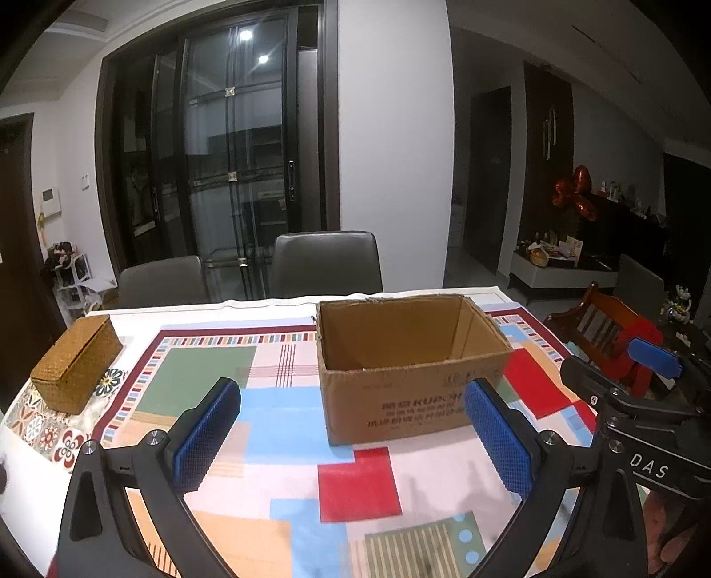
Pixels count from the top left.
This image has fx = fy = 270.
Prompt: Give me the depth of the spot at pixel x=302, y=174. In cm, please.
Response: 130.5 centimetres.

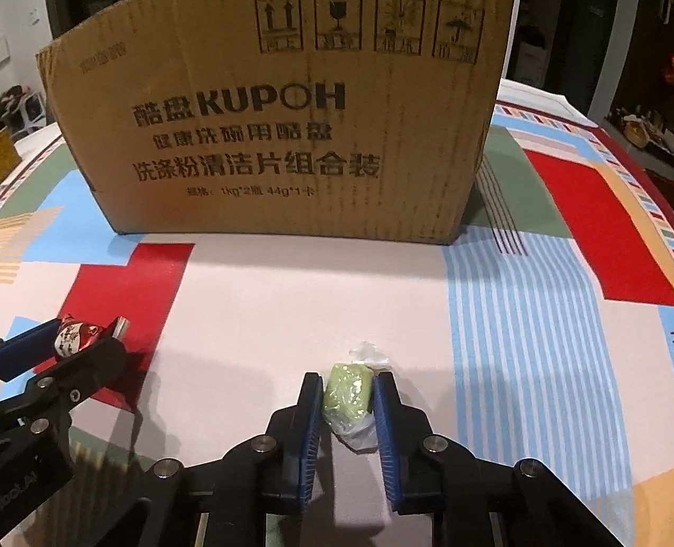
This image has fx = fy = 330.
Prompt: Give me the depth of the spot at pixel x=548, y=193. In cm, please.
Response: 22.1 centimetres.

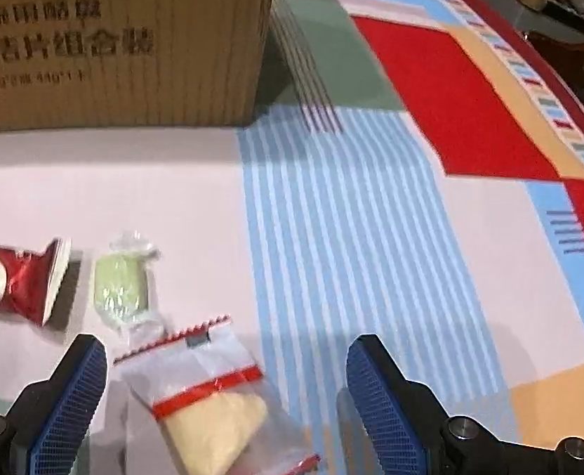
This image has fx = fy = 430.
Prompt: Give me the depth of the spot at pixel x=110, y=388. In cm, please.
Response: 12.8 centimetres.

